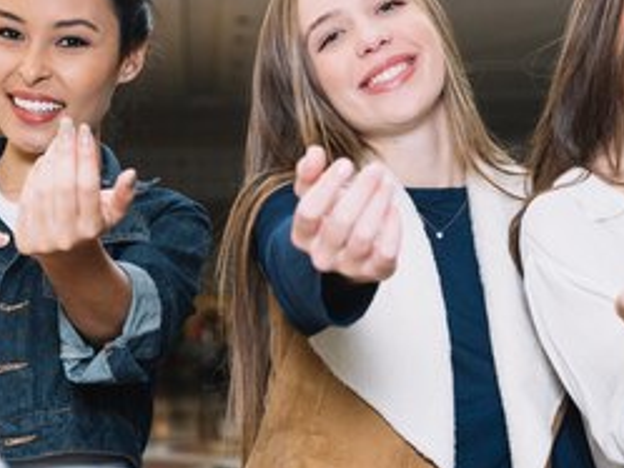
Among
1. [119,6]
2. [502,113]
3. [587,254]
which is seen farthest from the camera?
[502,113]

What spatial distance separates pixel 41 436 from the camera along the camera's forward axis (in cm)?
131

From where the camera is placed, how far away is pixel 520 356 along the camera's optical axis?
1.31 metres

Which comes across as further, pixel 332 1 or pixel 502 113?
pixel 502 113

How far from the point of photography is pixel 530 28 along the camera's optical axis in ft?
50.0

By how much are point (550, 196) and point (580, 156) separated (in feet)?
0.36

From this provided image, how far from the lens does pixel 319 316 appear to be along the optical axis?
1.15 metres

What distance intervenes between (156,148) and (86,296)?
22.7 m

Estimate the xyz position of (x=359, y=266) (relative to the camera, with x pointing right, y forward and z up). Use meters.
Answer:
(0.04, 1.04, -0.03)

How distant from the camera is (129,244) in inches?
55.0

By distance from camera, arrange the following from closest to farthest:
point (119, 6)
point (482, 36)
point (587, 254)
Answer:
point (587, 254), point (119, 6), point (482, 36)

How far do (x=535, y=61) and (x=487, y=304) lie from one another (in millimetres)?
563

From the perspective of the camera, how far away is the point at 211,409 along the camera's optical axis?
14.4 meters

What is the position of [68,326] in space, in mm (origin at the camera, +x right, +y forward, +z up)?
(-248, 1292, -96)

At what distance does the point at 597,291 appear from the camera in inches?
49.2

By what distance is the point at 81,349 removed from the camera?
1.29 metres

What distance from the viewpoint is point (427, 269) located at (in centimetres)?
134

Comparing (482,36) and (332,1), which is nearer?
(332,1)

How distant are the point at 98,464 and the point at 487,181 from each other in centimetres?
54

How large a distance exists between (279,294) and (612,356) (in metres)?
0.35

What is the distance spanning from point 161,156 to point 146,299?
23278 mm

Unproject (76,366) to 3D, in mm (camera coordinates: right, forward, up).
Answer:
(-241, 1289, -137)

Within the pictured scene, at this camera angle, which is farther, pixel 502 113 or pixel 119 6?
pixel 502 113
